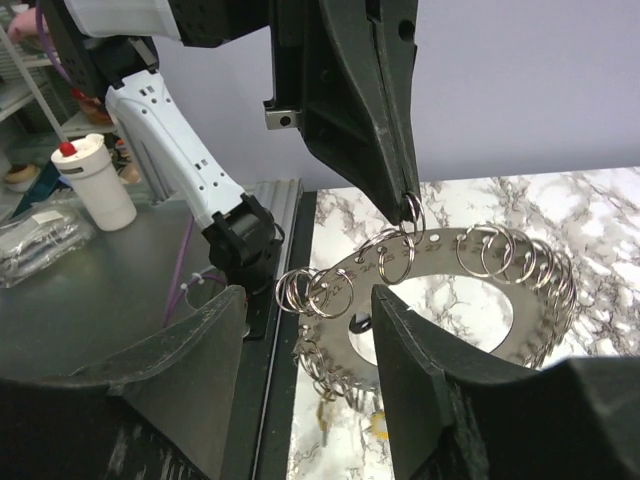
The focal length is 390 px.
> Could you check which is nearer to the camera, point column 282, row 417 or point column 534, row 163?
point column 282, row 417
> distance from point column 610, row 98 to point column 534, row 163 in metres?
0.155 metres
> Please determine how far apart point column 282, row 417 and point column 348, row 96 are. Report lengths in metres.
0.379 metres
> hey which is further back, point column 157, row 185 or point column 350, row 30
point column 157, row 185
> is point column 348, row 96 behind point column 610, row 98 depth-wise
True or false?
false
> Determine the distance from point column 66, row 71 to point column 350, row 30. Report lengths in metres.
0.442 metres
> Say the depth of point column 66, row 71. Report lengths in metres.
0.454 metres
